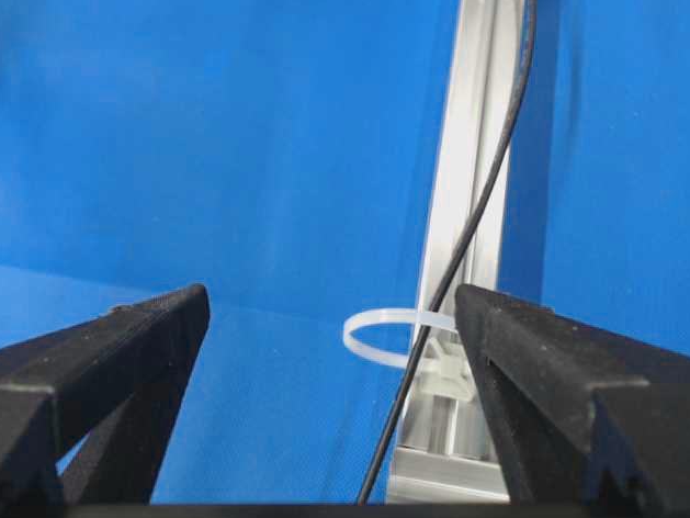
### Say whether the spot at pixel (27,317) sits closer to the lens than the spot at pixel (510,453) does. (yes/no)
No

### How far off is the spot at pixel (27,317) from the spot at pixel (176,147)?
Measured point to point, the spot at pixel (176,147) and the spot at pixel (27,317) are 10.4cm apart.

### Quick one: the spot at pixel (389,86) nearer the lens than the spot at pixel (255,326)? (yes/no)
No

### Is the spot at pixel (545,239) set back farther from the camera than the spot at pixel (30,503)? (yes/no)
Yes

